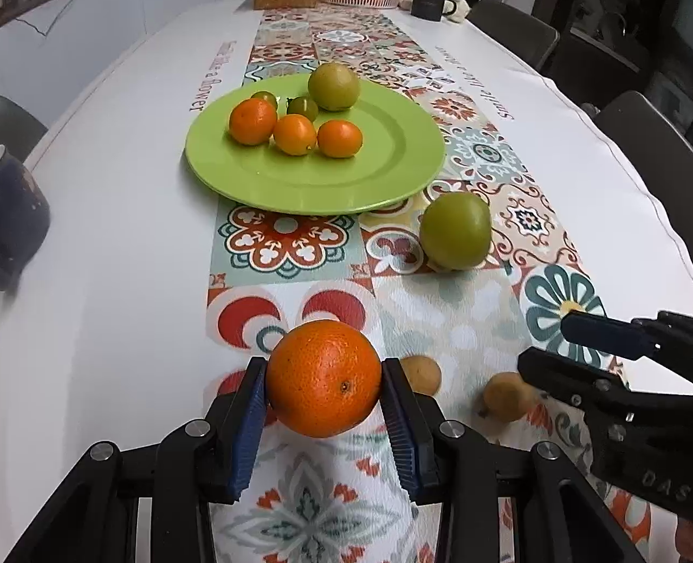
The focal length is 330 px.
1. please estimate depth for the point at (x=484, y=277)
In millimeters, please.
212 millimeters
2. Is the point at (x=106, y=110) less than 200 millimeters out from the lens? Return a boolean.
false
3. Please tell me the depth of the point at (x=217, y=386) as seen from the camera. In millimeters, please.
158 millimeters
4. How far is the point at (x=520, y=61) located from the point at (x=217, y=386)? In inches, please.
32.4 inches
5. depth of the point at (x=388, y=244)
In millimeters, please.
218 millimeters
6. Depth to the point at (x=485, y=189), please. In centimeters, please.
26.3 centimeters
